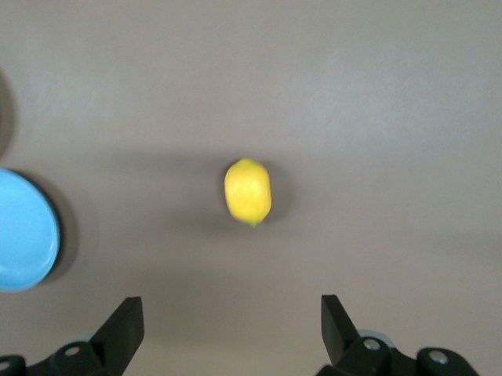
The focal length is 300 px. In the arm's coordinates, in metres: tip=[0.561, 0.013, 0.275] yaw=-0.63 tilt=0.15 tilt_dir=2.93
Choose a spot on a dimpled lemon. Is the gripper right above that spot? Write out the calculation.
Dimpled lemon: at (248, 196)
Going straight down, the gripper lands at: (267, 205)
Gap right in the picture ≈ -0.022 m
Gap up in the picture ≈ 0.014 m
Picture right, in the arm's axes = (cos(yaw), sin(yaw)) = (cos(-0.63), sin(-0.63)) = (0.808, -0.589)
Picture up, in the arm's axes = (-sin(yaw), cos(yaw)) = (0.589, 0.808)
Move = gap right × picture right + gap up × picture up = -0.022 × (0.808, -0.589) + 0.014 × (0.589, 0.808) = (-0.010, 0.024) m
Target = tip + move = (0.561, 0.013) + (-0.010, 0.024) = (0.551, 0.037) m
Distance to move = √((-0.010)² + 0.024²) = 0.026 m
Lined up (within 0.02 m)? 0.026 ≥ 0.02, so no
